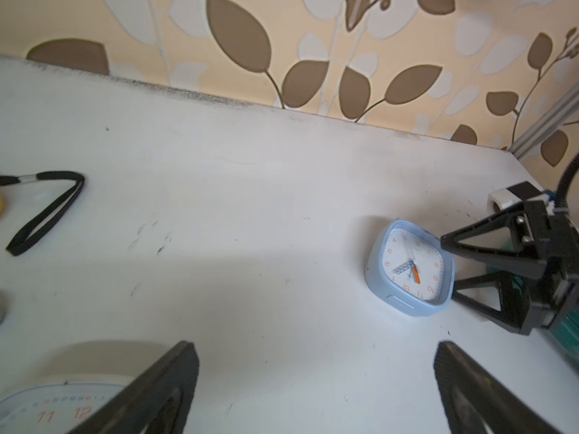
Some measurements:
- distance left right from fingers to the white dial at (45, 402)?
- 15.7 cm to the left.
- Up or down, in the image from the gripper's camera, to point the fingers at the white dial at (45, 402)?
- Down.
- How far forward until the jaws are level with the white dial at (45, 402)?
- 1.7 cm.
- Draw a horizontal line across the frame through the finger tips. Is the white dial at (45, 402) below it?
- Yes.
